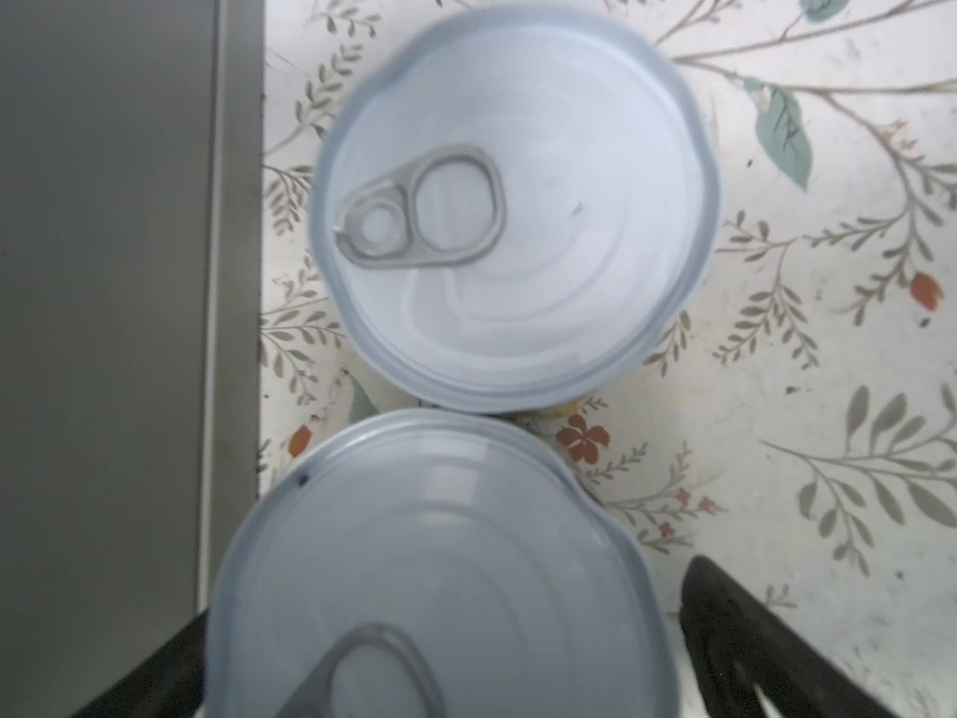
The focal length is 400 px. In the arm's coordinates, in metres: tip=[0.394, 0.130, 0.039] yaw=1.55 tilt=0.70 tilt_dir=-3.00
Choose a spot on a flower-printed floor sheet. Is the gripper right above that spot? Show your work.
Flower-printed floor sheet: pixel (839, 435)
Spot straight below the gripper: (484, 579)
Offset right in the image: about 0.098 m
Offset up in the image: about 0.031 m
Image right, in the arm's axes = (cos(yaw), sin(yaw)) = (cos(1.55), sin(1.55)) = (0.021, 1.000)
Image up, in the arm's axes = (-sin(yaw), cos(yaw)) = (-1.000, 0.021)
Move = offset right * image right + offset up * image up = 0.098 * (0.021, 1.000) + 0.031 * (-1.000, 0.021) = (-0.029, 0.099) m
Goal = tip + move = (0.394, 0.130) + (-0.029, 0.099) = (0.365, 0.229) m
Distance to move = sqrt((-0.029)^2 + 0.099^2) = 0.103 m
Lined up (within 0.02 m)? 0.103 >= 0.02, so no
